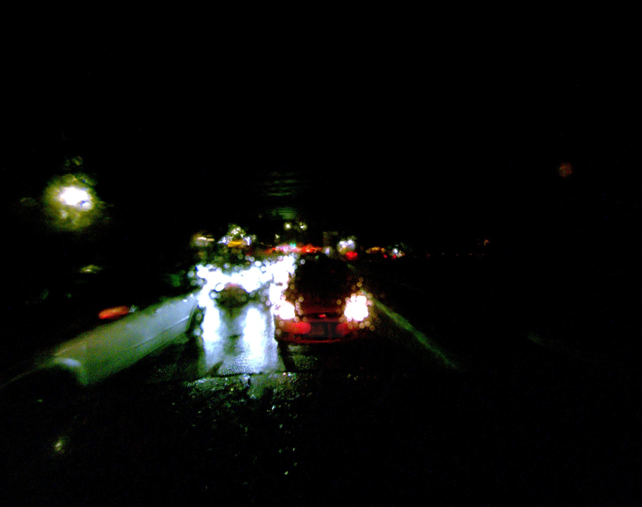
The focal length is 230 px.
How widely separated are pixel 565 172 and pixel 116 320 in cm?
560

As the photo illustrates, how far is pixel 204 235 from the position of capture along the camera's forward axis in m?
23.8

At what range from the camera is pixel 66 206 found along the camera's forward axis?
10.6m

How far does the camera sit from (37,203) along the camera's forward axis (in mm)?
9477

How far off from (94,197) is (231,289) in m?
12.2

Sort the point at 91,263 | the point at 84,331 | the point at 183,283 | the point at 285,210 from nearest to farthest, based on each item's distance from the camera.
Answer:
the point at 84,331 → the point at 183,283 → the point at 91,263 → the point at 285,210

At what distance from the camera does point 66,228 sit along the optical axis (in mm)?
10641

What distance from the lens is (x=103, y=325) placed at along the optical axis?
2.38 meters

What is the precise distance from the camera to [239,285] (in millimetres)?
8227

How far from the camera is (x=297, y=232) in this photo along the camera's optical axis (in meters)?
79.7

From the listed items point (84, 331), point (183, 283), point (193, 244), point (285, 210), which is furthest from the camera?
point (193, 244)

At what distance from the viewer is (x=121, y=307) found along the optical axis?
8.40 feet

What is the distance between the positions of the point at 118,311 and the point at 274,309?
2.09 m

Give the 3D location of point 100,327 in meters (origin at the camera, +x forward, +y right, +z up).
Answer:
(2.37, -2.33, -0.75)

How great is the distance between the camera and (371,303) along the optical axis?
718cm

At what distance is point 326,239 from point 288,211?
23781mm

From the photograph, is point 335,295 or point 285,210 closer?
point 335,295

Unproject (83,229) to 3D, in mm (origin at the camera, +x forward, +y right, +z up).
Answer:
(11402, -12079, 1364)

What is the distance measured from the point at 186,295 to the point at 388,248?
60.1 meters

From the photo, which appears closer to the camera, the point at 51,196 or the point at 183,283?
the point at 183,283

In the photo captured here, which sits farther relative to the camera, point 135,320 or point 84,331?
point 135,320

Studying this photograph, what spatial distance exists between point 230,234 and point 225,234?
1135 centimetres

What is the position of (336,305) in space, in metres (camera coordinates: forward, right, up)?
(3.71, 0.23, -0.82)
